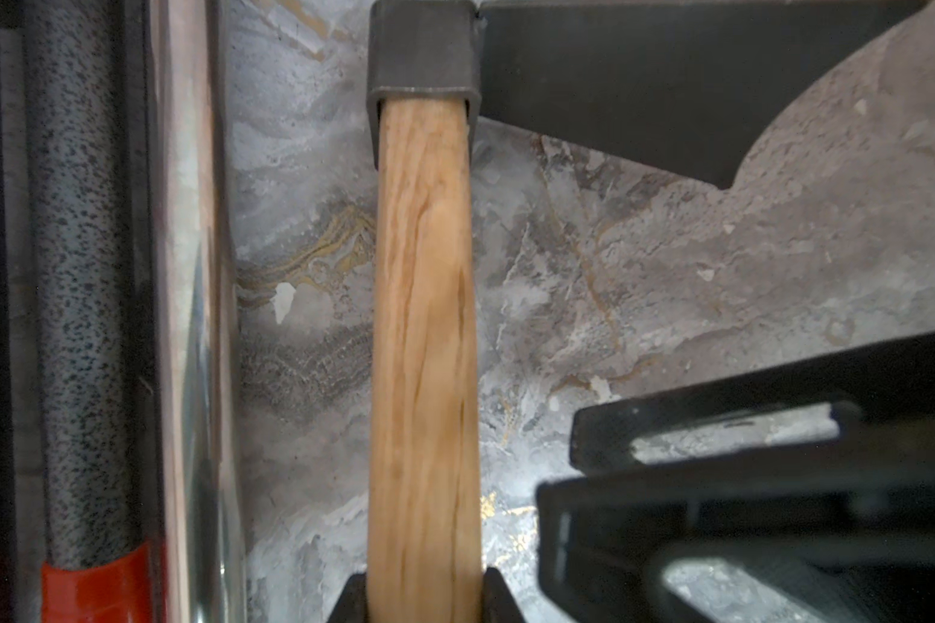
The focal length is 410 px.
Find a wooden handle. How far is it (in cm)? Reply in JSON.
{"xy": [423, 578], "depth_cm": 7.9}
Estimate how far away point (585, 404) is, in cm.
14.7
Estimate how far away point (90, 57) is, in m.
0.104
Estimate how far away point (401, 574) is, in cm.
8.0
